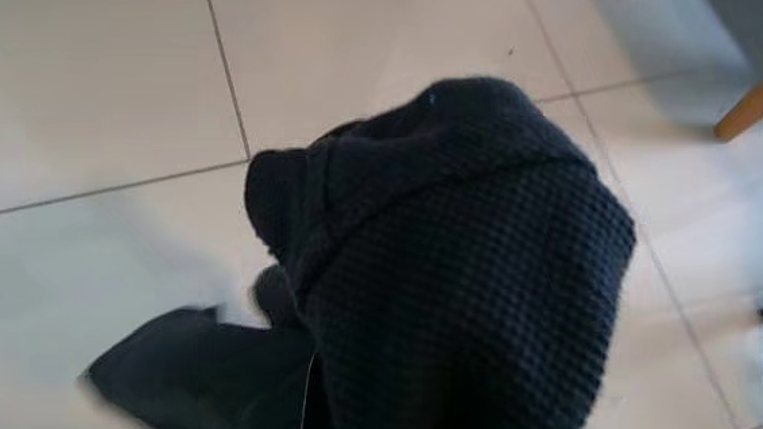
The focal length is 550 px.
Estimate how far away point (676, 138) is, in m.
0.944
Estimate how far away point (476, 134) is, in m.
0.069
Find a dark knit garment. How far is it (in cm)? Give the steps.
Location: (453, 244)
Edge pixels: (317, 348), (633, 244)
Span in the image = sqrt((633 - 317)^2 + (348 - 244)^2) = 333 px
Real span ≈ 4.1 cm
Distance = focal length * real span / span in the image = 550 * 4.1 / 333 = 6.8 cm
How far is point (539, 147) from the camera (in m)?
0.066
